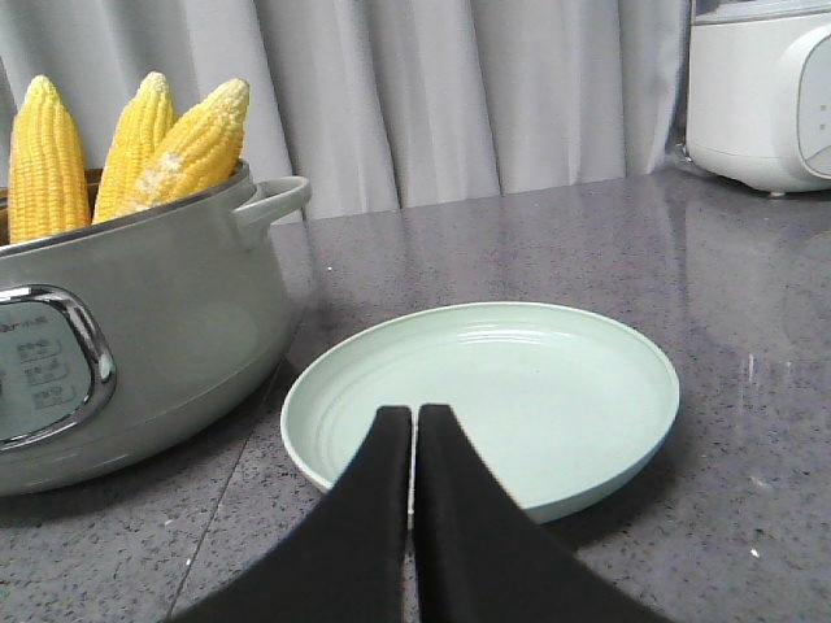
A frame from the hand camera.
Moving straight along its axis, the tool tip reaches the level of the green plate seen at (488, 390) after 21.8 centimeters.
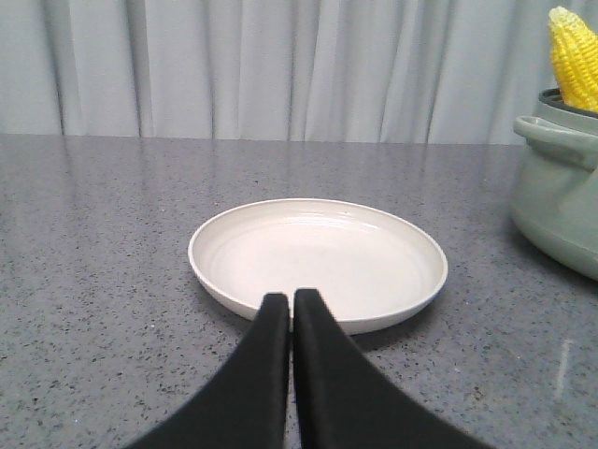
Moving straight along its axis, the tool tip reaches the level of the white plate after 24.5 centimeters.
